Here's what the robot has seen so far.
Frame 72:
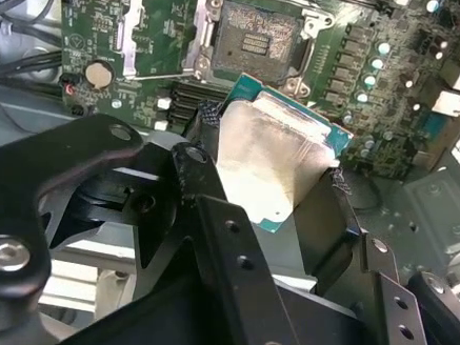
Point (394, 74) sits 0.322 m from the camera.
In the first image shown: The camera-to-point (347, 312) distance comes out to 0.090 m.
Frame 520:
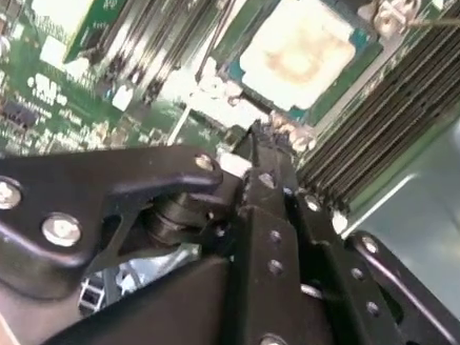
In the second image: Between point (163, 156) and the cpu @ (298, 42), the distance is 0.110 m.
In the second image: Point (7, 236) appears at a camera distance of 0.064 m.
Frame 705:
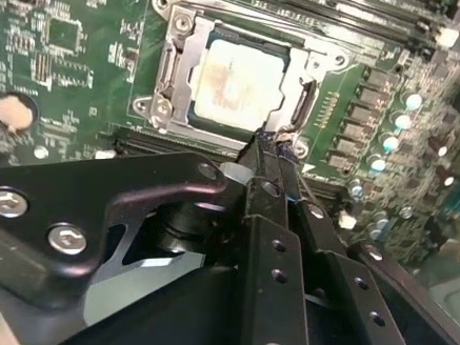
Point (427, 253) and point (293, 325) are 0.243 m apart.
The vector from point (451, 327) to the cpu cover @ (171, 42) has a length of 0.172 m.
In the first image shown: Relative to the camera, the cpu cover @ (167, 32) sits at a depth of 0.311 m.
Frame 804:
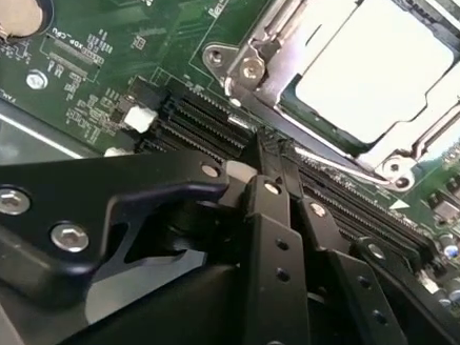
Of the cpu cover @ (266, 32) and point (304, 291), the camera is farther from the cpu cover @ (266, 32).
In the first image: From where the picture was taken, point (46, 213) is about 0.084 m away.
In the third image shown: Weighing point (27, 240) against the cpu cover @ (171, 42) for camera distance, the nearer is point (27, 240).
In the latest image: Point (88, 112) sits 0.167 m from the camera.
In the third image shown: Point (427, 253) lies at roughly 0.277 m from the camera.
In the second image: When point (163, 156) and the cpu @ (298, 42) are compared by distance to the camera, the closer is point (163, 156).
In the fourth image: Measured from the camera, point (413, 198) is 0.180 m away.
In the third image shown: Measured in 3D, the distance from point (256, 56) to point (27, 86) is 0.125 m.
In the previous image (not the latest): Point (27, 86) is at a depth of 0.229 m.
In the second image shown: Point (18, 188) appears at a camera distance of 0.072 m.
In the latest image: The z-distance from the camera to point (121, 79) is 0.159 m.
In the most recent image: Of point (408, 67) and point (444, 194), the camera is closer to point (408, 67).
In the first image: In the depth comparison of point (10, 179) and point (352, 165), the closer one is point (10, 179).
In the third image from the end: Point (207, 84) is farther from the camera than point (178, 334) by 0.140 m.
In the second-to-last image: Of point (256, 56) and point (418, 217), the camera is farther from point (418, 217).
